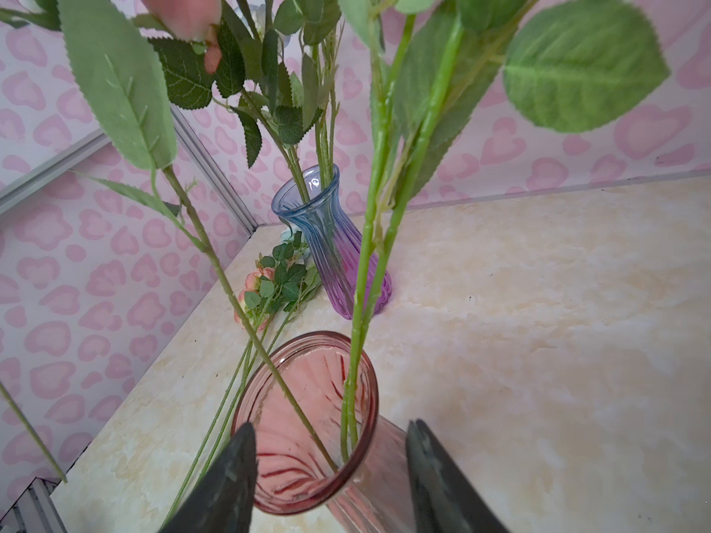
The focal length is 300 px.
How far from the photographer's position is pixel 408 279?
0.513 m

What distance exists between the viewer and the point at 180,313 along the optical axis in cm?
78.3

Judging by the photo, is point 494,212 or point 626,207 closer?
point 626,207

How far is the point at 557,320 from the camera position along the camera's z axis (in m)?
0.376

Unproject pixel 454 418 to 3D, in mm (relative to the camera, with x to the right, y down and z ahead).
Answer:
(108, 159, 344)

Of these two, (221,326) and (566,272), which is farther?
(221,326)

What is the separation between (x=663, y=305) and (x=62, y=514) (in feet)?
2.950

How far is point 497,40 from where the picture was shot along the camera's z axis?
10.3cm

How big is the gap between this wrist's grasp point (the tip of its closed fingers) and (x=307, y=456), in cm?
14.3

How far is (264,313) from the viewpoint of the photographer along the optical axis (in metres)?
0.554

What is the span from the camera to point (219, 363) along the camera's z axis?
0.555 metres

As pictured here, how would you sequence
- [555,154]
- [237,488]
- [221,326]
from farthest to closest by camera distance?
[221,326], [555,154], [237,488]

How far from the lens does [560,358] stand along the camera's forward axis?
34.6cm

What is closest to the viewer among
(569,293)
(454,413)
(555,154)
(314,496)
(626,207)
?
(314,496)

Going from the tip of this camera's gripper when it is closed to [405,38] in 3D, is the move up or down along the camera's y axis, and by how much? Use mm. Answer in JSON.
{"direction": "up", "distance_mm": 124}

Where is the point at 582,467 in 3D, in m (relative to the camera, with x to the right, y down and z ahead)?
(0.198, 0.166, 0.280)

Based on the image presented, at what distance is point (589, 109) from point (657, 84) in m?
0.017

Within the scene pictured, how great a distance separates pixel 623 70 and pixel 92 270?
0.852 metres

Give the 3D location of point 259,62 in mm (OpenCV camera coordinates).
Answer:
(-72, -142, 217)

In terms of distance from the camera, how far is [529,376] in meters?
0.345

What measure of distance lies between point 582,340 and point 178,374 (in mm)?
669

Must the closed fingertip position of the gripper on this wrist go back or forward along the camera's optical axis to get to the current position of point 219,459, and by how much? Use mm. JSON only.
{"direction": "back", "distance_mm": 20}

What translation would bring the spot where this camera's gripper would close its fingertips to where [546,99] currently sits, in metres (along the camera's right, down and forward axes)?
(0.073, -0.104, 0.013)

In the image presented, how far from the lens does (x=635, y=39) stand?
0.319ft

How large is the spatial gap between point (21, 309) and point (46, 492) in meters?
0.328

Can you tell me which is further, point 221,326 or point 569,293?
point 221,326

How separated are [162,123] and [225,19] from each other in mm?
106
